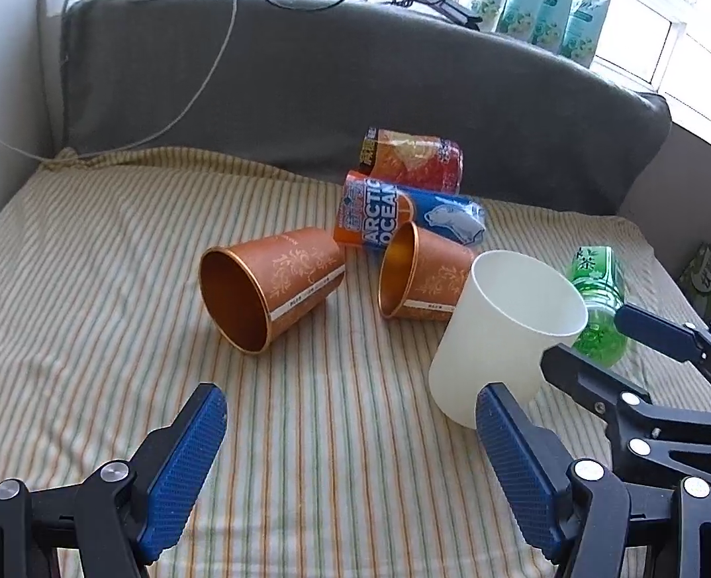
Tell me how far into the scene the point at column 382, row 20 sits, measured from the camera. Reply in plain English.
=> The point at column 382, row 20 sits about 359 mm away.
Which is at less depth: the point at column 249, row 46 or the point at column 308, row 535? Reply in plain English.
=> The point at column 308, row 535 is closer.
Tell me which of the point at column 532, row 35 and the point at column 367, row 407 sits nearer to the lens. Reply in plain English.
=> The point at column 367, row 407 is closer.
